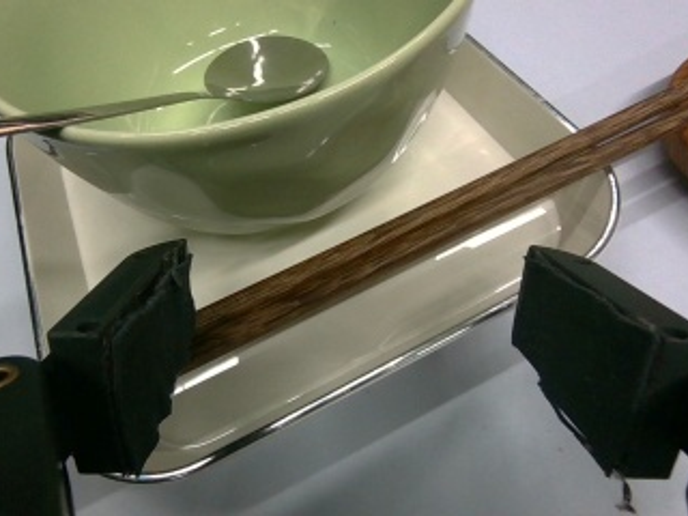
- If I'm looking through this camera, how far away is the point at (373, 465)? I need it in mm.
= 109
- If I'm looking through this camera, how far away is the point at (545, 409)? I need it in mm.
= 112
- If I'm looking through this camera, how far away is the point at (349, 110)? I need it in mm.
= 81
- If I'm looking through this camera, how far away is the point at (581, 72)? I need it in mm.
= 167
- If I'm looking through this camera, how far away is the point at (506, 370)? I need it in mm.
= 118
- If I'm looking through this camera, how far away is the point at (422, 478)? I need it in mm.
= 107
